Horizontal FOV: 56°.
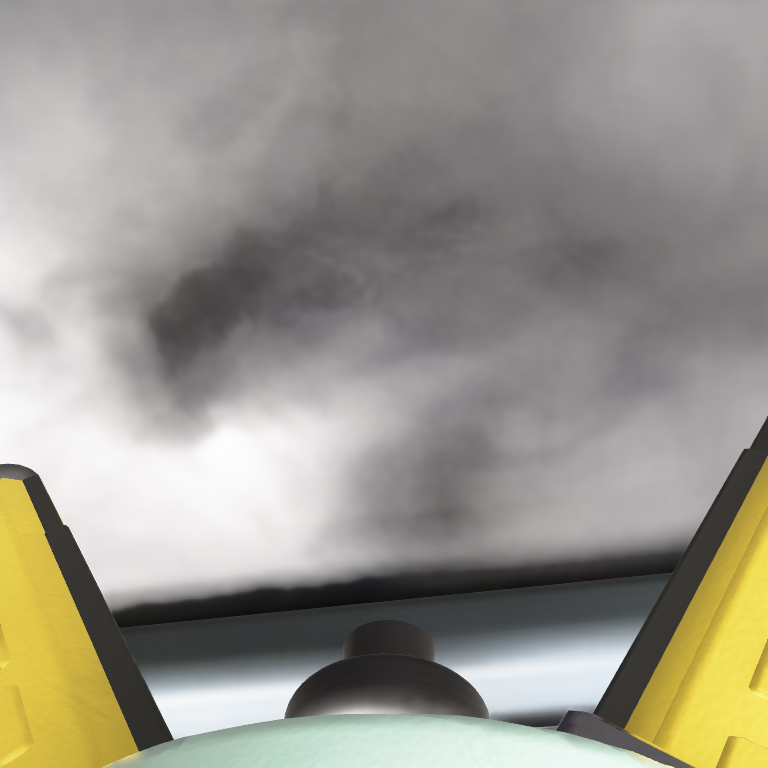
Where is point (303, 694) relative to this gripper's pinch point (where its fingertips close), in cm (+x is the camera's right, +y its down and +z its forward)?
(-1.7, 3.3, 0.1)

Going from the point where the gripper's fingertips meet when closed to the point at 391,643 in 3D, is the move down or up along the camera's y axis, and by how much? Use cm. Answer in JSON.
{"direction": "down", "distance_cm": 2.9}

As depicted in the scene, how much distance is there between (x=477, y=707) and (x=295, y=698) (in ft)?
0.099

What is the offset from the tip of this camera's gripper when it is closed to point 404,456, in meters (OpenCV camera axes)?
(0.001, -0.003, 0.031)

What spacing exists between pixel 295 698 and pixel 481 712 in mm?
31

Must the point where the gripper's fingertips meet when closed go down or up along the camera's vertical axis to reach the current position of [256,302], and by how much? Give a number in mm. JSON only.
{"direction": "up", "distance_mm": 33}

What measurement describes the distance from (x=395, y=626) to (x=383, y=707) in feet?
0.077

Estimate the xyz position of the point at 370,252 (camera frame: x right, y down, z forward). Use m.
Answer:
(-0.002, -0.023, 0.127)

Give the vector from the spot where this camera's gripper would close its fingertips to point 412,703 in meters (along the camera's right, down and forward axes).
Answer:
(0.001, 0.031, -0.006)

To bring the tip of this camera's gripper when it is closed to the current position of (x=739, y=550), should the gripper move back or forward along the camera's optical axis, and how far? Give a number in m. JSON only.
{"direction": "back", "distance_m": 0.043}

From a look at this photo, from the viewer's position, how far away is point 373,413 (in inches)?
5.64

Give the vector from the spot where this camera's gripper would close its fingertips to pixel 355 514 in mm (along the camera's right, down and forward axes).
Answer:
(-10, 10, 39)

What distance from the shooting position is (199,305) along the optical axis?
133 mm

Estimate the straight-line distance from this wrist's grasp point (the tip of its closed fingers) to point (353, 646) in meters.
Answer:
0.036

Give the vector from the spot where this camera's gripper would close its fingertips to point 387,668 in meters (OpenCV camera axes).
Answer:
(-0.003, 0.027, -0.002)

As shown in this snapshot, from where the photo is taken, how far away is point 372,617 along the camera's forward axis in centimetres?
15.8

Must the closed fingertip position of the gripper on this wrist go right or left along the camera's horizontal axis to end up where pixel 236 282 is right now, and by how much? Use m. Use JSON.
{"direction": "left", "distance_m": 0.030}

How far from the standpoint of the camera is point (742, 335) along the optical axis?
133 mm

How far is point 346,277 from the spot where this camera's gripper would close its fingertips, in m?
0.040

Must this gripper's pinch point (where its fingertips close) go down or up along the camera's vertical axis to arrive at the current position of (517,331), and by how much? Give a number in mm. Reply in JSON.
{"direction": "up", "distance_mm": 28}
